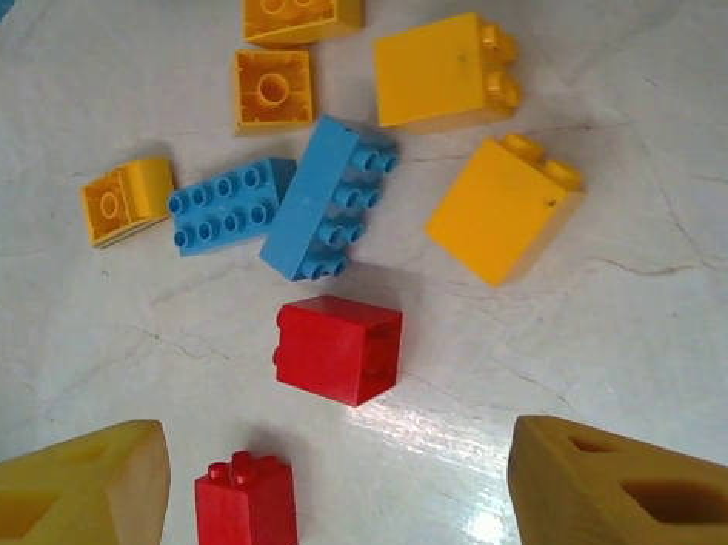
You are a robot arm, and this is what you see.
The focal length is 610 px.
**Turn the picture a quarter turn clockwise: would the yellow-orange lego at pixel (507,205) be below or above the red lego at pixel (339,344)? Format: JSON**
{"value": "below"}

**If I put my fingers on the right side of the red lego at pixel (339,344), from the camera's view, are they between the red lego at pixel (339,344) and the yellow-orange lego at pixel (507,205)? Format: JSON**
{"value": "yes"}

